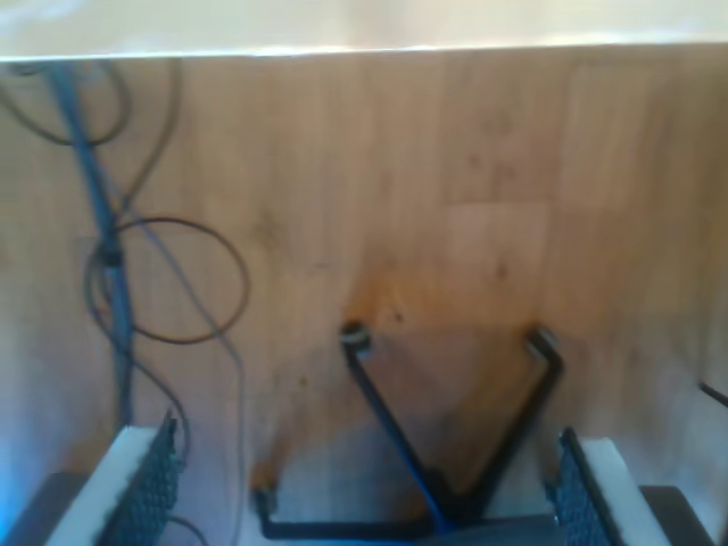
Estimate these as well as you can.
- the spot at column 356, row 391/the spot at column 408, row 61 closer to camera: the spot at column 408, row 61
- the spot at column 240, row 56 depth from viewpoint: 0.283 metres
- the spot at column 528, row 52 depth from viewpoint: 0.293 metres
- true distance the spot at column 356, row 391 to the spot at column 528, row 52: 0.179 metres
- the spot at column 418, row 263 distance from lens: 0.324 metres
